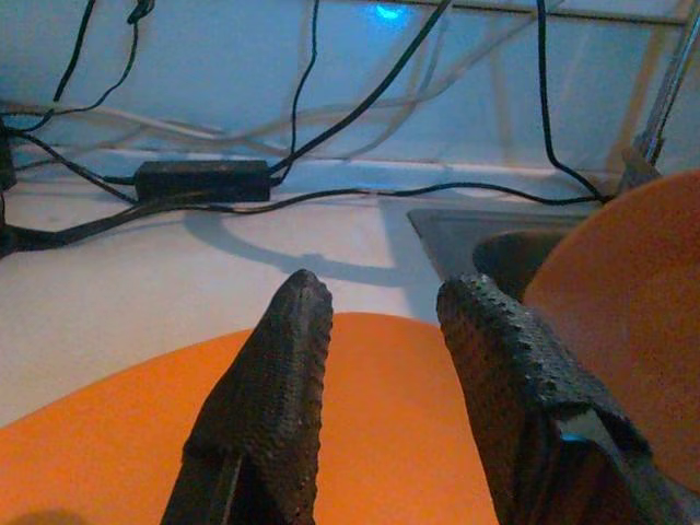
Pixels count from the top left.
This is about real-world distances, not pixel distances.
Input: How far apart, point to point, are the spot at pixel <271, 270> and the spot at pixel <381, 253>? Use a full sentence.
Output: Taking depth into account, the spot at pixel <271, 270> and the spot at pixel <381, 253> are 10 cm apart.
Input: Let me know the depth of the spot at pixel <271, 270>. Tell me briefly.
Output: The depth of the spot at pixel <271, 270> is 34 cm.
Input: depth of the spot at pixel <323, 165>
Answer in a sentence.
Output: The distance between the camera and the spot at pixel <323, 165> comes out to 51 cm.
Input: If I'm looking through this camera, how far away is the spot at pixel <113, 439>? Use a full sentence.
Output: Seen from the camera, the spot at pixel <113, 439> lies at a depth of 17 cm.
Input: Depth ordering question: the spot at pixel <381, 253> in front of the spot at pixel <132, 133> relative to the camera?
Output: yes
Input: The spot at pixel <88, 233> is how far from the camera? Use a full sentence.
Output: The range from the camera to the spot at pixel <88, 233> is 35 cm.
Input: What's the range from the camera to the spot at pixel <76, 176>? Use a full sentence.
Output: Seen from the camera, the spot at pixel <76, 176> lies at a depth of 47 cm.
